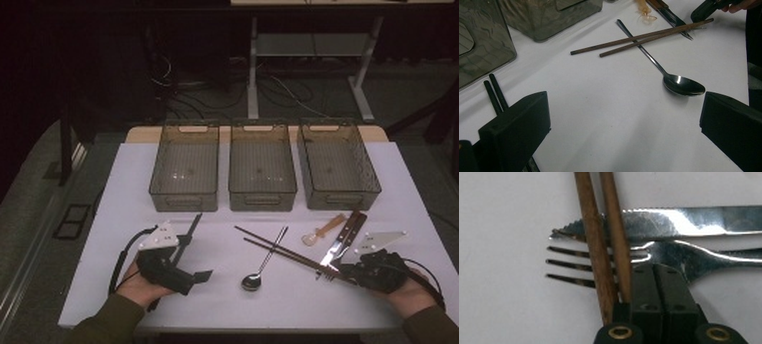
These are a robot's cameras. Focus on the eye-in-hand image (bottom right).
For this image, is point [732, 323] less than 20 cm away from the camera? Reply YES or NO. YES
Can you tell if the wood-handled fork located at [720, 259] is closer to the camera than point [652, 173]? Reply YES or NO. YES
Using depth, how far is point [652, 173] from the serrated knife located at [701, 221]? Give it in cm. Best guess: 3.4 cm.
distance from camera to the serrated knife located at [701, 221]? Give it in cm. It's roughly 12.4 cm from the lens.
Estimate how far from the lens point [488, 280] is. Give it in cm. About 12.4 cm from the camera.
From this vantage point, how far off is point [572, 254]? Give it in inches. The depth is 4.9 in.
